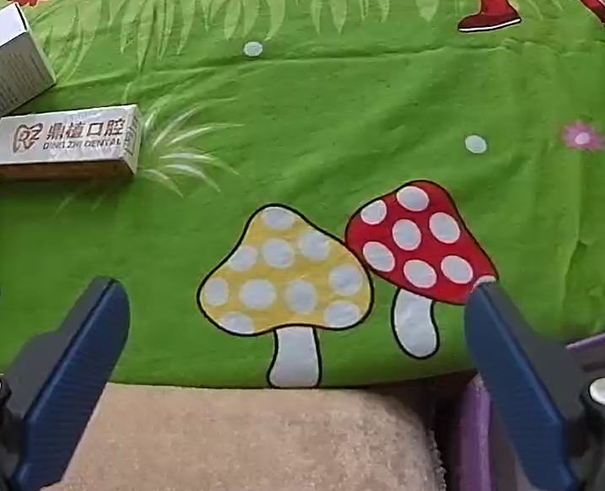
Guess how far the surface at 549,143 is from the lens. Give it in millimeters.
218 mm

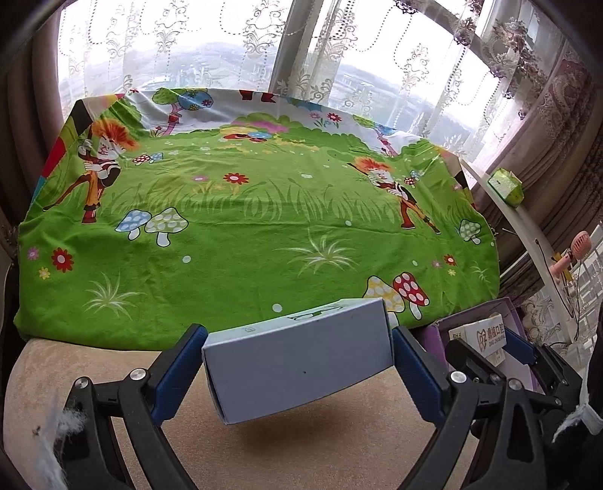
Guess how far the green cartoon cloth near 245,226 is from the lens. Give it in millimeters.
288 mm

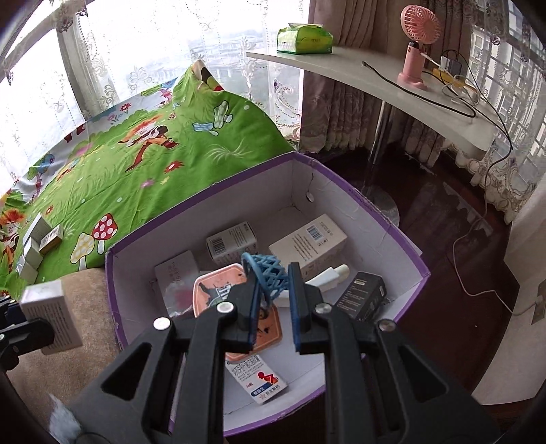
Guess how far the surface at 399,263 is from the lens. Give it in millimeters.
205 mm

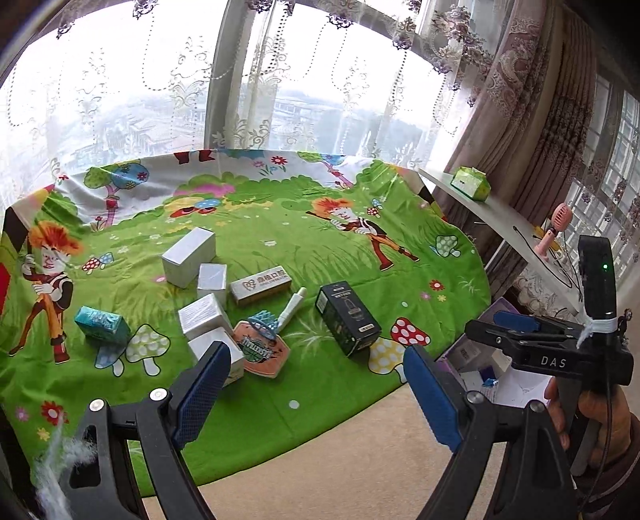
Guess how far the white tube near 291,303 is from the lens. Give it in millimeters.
299 mm

